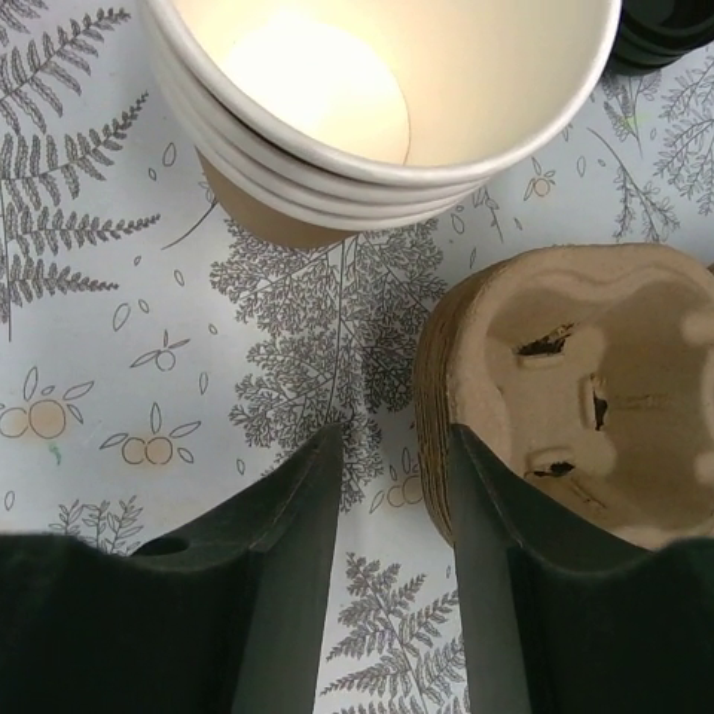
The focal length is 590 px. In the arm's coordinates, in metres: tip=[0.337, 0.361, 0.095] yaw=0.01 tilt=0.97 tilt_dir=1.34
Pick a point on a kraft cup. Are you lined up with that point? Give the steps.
Kraft cup: at (490, 95)
Where the gripper would land if it went straight down: (330, 425)
Offset right in the picture: about 0.017 m
Offset up in the picture: about 0.082 m
Picture right, in the arm's axes = (cos(yaw), sin(yaw)) = (cos(0.01), sin(0.01)) = (1.000, 0.010)
Picture up, in the arm's axes = (-sin(yaw), cos(yaw)) = (-0.010, 1.000)
Move = offset right * picture right + offset up * picture up = 0.017 * (1.000, 0.010) + 0.082 * (-0.010, 1.000) = (0.016, 0.082) m
Goal = tip + move = (0.337, 0.361) + (0.016, 0.082) = (0.353, 0.443) m
Distance to move = sqrt(0.016^2 + 0.082^2) = 0.084 m
Lined up (within 0.02 m)? 0.084 >= 0.02, so no
